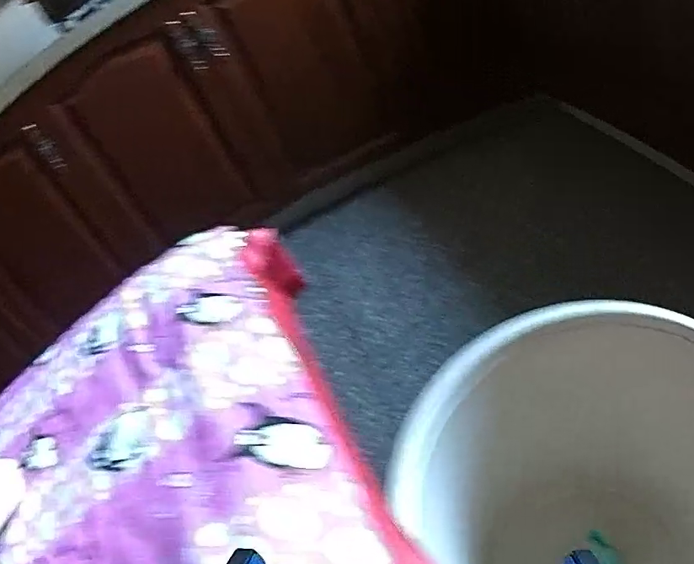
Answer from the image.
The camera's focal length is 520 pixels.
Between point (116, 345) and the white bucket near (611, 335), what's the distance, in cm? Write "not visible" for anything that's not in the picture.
Roughly 38.0 cm.
